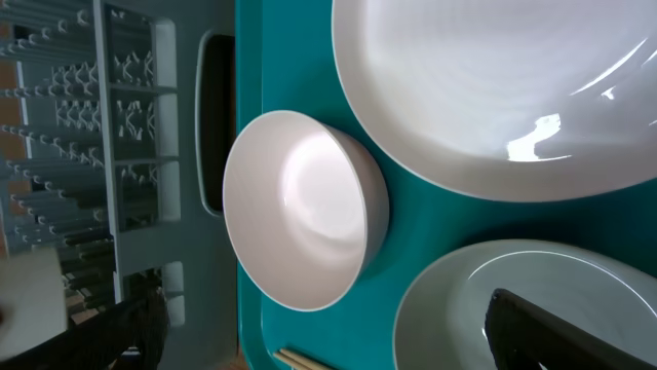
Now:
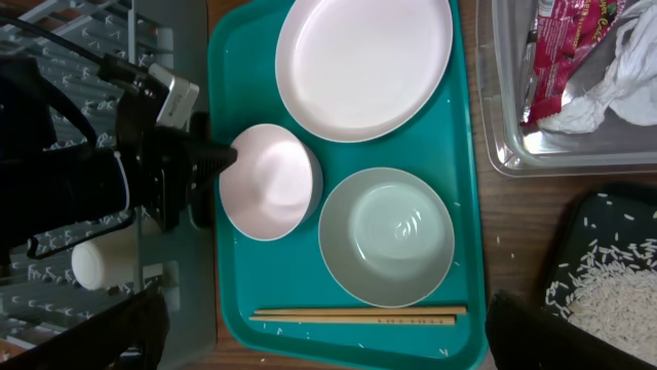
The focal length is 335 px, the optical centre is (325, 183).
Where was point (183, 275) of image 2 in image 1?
[189, 283]
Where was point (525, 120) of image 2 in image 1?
out of view
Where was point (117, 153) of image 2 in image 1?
moved
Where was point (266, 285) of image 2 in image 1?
[299, 320]
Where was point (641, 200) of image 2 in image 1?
out of view
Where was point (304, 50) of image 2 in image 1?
out of view
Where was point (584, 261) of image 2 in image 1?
out of view
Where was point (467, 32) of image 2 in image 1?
out of view
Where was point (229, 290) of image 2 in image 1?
[250, 308]
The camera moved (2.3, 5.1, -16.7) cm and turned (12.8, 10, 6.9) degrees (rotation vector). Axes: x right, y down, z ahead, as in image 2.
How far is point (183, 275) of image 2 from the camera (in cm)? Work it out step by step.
Match in image 1: (189, 283)
Lens distortion: small
Corrected for the turn = (189, 283) rotated by (-12.8, -10, -6.9) degrees = (116, 411)
Parallax in y = 411 - 275 = 136 px
Pixels from centre = 411 - 183 = 228 px
Depth = (focal length × move down - pixels from centre × move ahead) / parallax = (335 × 5.1 - 228 × (-16.7)) / 136 = (1708.5 - (-3807.6)) / 136 = 5516.1 / 136 = 40.6 cm
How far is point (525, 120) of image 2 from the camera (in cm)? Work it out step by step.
Match in image 1: out of view, so can't triangulate
Depth ≈ 23.7 cm
